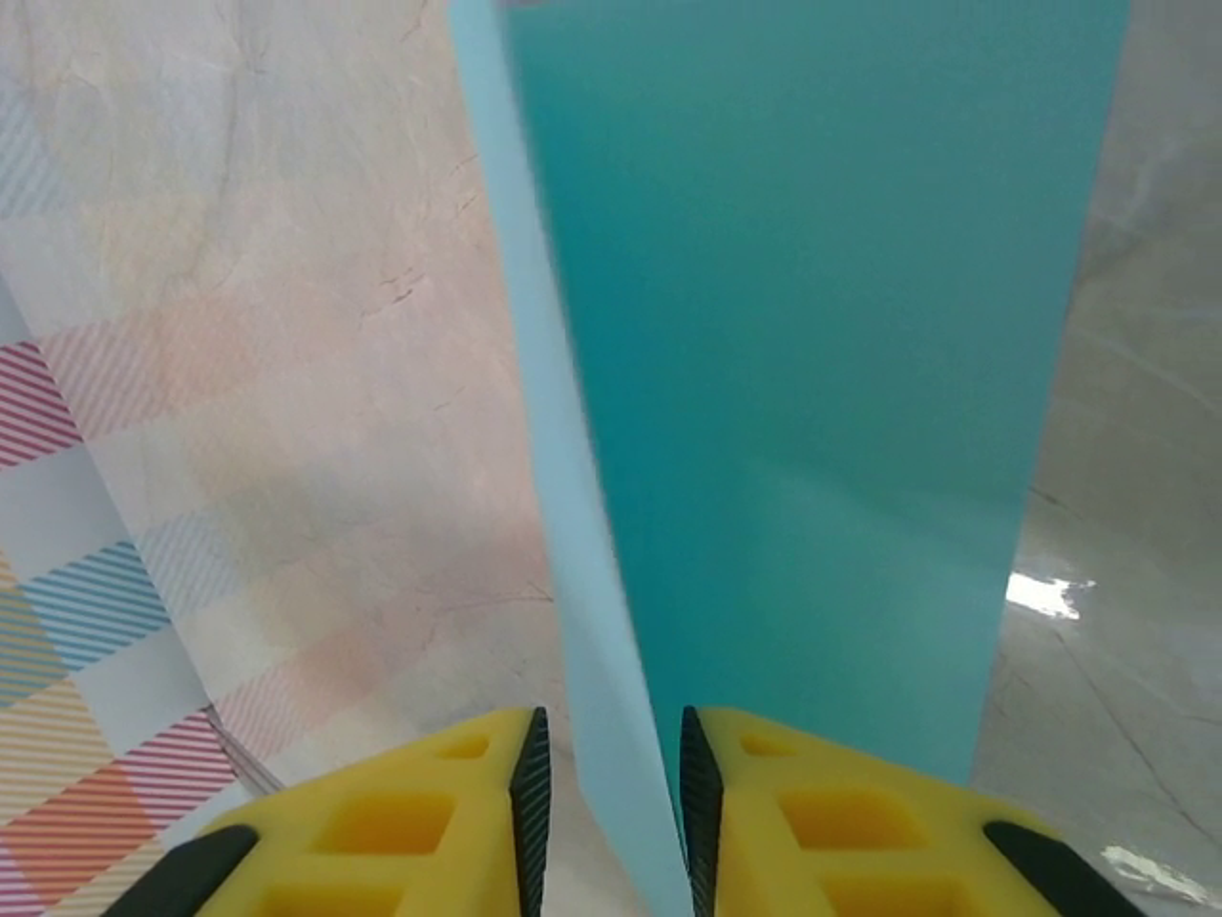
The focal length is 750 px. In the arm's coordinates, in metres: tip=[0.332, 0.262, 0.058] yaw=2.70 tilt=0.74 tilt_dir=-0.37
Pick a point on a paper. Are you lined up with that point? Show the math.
Paper: pixel (821, 383)
Spot straight below the gripper: (802, 572)
Error right in the picture ≈ -0.001 m
Error up in the picture ≈ 0.034 m
Picture right, in the arm's axes = (cos(yaw), sin(yaw)) = (cos(2.70), sin(2.70)) = (-0.904, 0.427)
Picture up, in the arm's axes = (-sin(yaw), cos(yaw)) = (-0.427, -0.904)
Move = error right × picture right + error up × picture up = -0.001 × (-0.904, 0.427) + 0.034 × (-0.427, -0.904) = (-0.014, -0.031) m
Target = tip + move = (0.332, 0.262) + (-0.014, -0.031) = (0.318, 0.231) m
Length of the move = √((-0.014)² + (-0.031)²) = 0.034 m
Lined up (within 0.02 m)? 0.034 ≥ 0.02, so no
